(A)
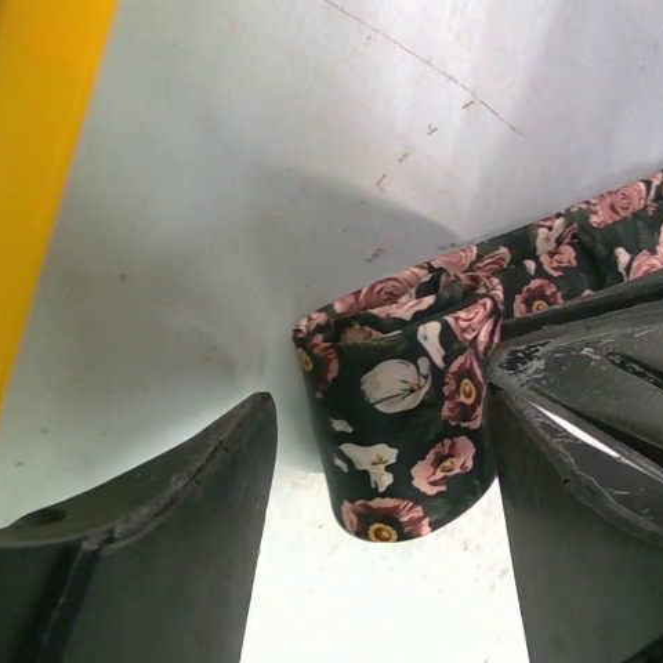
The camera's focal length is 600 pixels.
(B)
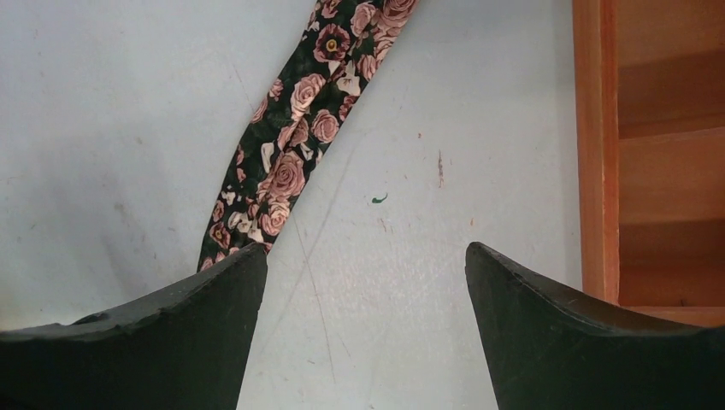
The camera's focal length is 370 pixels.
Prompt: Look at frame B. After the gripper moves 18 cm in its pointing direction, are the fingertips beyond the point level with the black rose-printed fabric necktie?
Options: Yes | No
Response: Yes

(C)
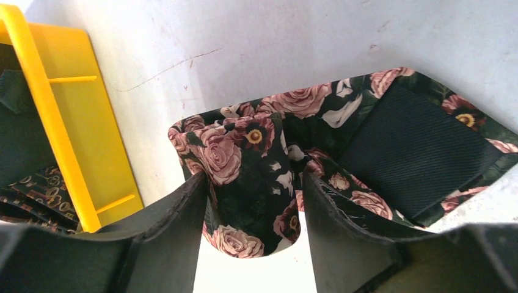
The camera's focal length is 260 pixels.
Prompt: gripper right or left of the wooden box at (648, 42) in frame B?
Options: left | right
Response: left

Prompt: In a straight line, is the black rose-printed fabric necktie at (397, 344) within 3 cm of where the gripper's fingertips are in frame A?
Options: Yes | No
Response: Yes

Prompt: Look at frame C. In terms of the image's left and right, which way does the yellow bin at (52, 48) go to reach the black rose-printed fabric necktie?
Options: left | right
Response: right

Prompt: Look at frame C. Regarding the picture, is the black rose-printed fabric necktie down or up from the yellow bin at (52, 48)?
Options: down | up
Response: down

